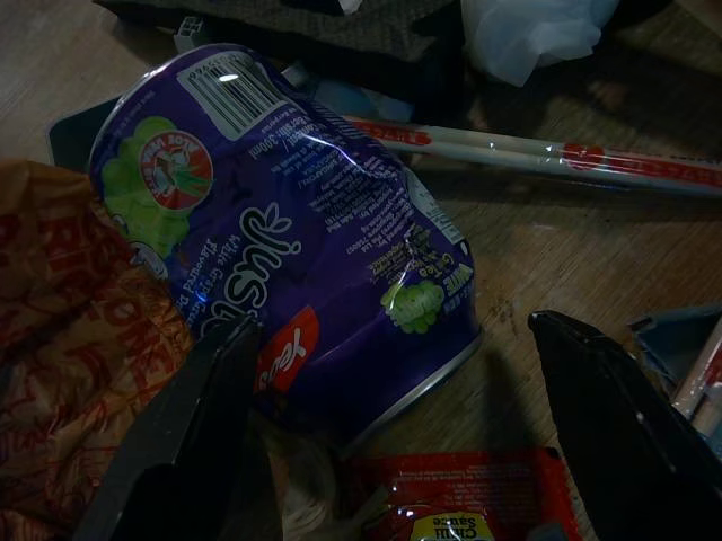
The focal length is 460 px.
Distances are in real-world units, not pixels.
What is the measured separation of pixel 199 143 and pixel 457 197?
0.272 feet

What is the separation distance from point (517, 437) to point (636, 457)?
5.6 cm

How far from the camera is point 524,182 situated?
0.479 ft

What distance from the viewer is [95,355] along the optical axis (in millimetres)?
148

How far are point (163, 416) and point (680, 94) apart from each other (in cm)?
16.1

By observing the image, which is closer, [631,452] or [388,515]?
[631,452]

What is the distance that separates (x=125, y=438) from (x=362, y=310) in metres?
0.051

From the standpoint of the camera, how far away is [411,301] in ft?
0.329

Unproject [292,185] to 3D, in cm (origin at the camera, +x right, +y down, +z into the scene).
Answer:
(-1.6, -2.0, 10.9)

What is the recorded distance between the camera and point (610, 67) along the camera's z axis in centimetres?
14.6

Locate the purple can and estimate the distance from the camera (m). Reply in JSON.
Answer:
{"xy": [282, 242], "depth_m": 0.109}

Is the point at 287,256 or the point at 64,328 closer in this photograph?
the point at 287,256

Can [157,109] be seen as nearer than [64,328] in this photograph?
Yes

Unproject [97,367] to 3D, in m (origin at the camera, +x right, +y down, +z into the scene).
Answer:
(-0.084, 0.031, 0.146)

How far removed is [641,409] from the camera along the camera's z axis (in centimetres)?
7.0

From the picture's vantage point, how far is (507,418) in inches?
4.95

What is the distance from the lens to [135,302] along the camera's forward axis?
0.516 ft

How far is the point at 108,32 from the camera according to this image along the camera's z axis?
10.77 inches
